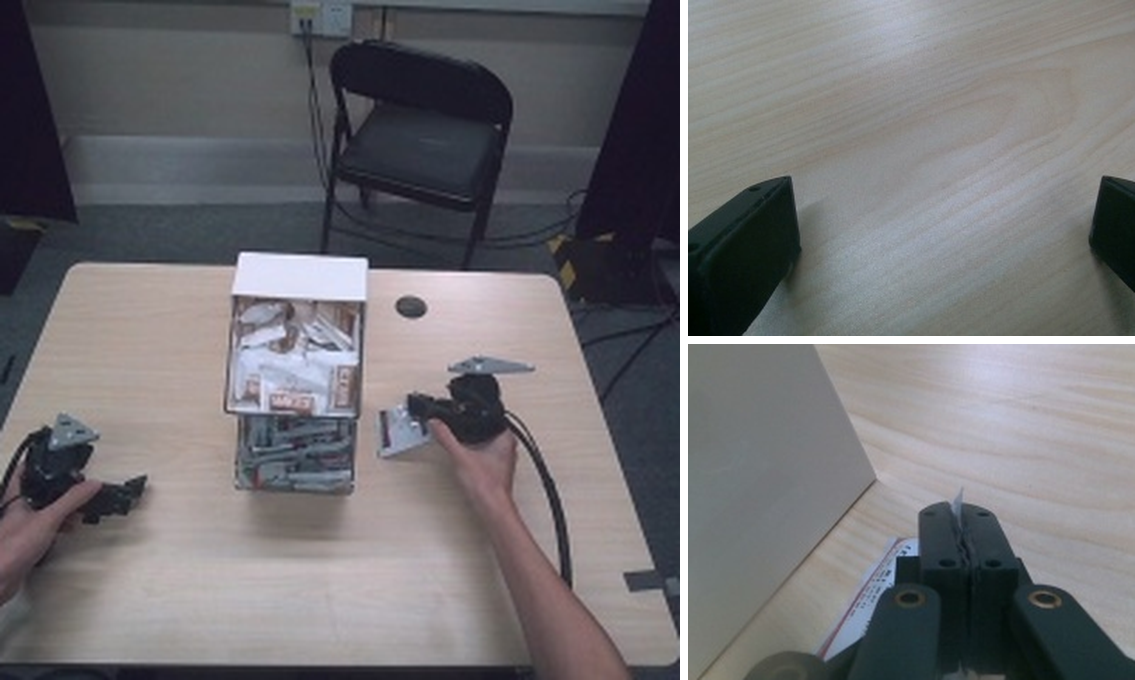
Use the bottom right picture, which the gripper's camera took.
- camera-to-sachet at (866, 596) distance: 14.4 cm
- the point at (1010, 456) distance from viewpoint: 17.1 cm
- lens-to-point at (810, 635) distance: 14.5 cm
